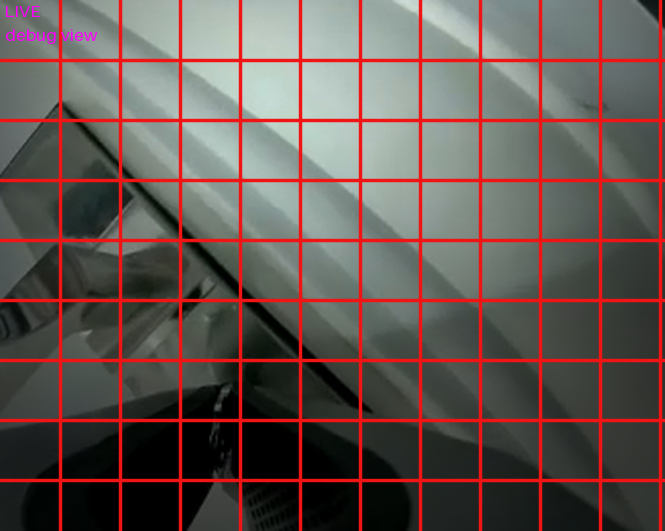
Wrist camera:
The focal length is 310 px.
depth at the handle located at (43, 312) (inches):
2.8
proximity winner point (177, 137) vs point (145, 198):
point (177, 137)
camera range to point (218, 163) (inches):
4.0
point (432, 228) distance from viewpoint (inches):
3.9
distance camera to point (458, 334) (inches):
4.0
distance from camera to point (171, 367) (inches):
4.6
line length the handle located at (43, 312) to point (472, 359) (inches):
5.6
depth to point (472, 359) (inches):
4.1
